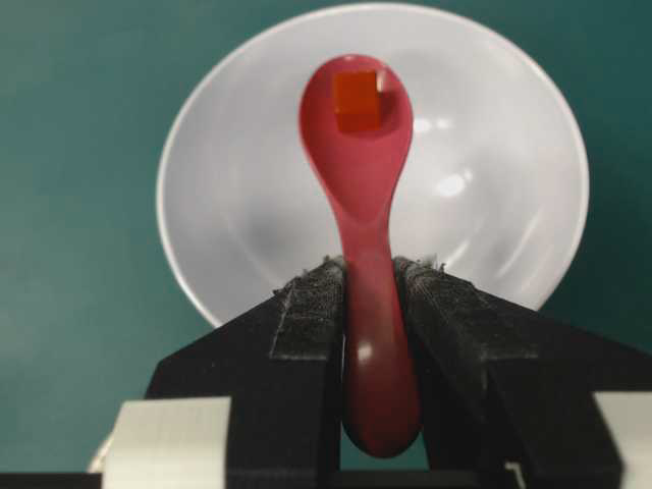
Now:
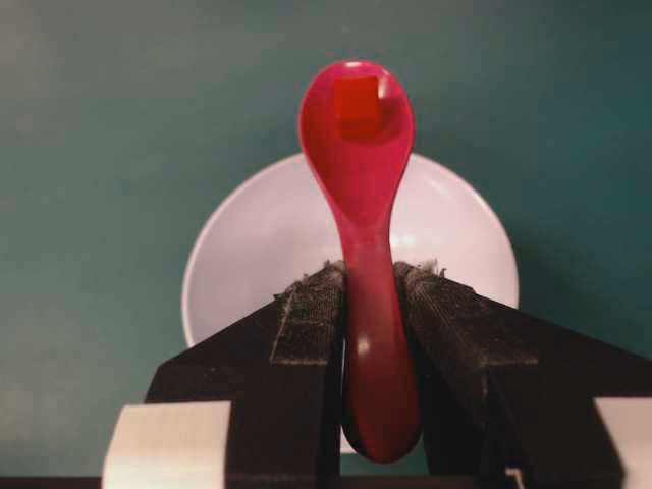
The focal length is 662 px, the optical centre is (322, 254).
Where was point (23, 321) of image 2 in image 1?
out of view
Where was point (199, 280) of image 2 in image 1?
[178, 169]
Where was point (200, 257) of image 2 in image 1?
[179, 140]
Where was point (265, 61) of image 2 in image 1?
out of view
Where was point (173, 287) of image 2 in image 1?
[150, 188]
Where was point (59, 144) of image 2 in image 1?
[15, 19]
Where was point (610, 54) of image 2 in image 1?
out of view
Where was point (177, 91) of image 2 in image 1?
out of view
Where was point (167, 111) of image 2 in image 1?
out of view
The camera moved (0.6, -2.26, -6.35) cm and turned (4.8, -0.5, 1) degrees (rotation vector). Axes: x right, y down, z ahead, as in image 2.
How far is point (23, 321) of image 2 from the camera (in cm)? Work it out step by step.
In image 1: out of view, so can't triangulate
Depth ≈ 38.3 cm
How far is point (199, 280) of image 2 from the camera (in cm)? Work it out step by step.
In image 1: (178, 169)
Lens distortion: small
Corrected for the turn = (178, 169) rotated by (-4.8, 0.5, -1) degrees = (184, 227)
Parallax in y = 227 − 280 = -53 px
Pixels from centre = 227 − 254 = -27 px
Depth = (focal length × move down − pixels from centre × move ahead) ÷ parallax = (662 × (-2.26) − (-27) × (-6.35)) ÷ (-53) = (-1496.12 − 171.45) ÷ (-53) = -1667.57 ÷ (-53) = 31.5 cm
